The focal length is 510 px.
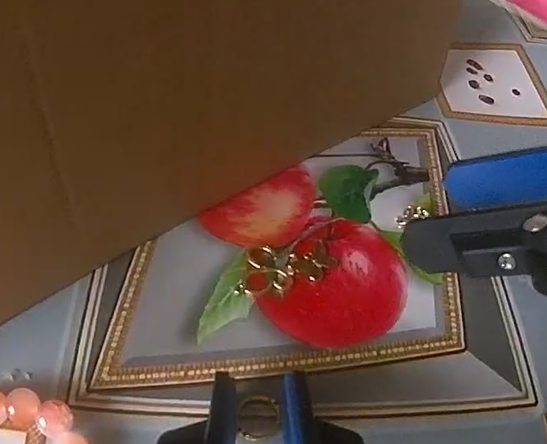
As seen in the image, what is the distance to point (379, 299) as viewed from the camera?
0.492ft

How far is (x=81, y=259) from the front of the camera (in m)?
0.142

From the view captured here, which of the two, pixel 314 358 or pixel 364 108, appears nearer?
pixel 314 358

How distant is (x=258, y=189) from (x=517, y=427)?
0.115 meters

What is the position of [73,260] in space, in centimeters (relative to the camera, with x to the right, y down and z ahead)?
(-5.8, 1.1, 13.9)

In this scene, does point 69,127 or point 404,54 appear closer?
point 69,127

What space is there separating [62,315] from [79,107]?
0.213 ft

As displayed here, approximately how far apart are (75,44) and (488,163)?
5.20 inches

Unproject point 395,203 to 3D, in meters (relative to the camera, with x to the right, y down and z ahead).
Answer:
(0.044, -0.007, 0.179)

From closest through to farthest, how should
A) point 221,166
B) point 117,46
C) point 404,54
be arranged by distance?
point 117,46
point 221,166
point 404,54

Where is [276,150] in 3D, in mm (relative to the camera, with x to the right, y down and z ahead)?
(1, -25, 173)

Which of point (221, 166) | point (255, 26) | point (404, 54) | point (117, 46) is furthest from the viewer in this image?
point (404, 54)

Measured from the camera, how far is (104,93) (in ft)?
0.360

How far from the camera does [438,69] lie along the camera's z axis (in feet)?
0.698

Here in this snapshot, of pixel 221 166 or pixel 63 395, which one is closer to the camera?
pixel 63 395

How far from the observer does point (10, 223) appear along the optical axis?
114 mm

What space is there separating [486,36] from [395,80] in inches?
4.64

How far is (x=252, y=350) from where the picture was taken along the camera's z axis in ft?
0.445

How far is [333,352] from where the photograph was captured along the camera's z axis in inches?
5.39

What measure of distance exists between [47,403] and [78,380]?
1.4 centimetres

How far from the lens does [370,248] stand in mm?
163

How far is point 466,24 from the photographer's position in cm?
27.4

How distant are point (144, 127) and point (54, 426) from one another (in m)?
0.079
